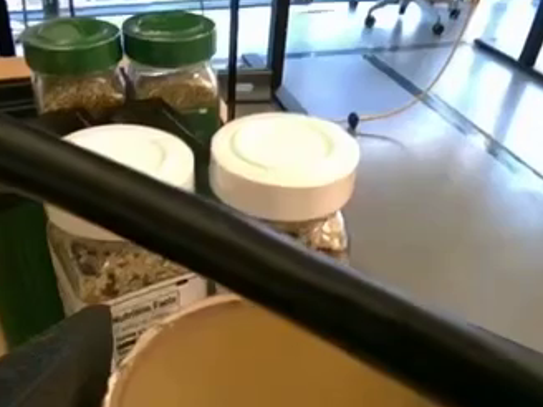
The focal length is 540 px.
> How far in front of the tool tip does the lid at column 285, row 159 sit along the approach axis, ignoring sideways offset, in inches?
about 2.3 inches
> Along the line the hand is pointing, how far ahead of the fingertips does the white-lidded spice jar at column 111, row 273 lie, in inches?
about 1.6 inches
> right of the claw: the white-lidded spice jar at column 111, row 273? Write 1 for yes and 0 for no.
0
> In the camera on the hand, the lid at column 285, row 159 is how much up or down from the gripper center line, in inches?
0.9 inches up
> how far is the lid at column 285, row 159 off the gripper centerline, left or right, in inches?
0.4 inches to the right
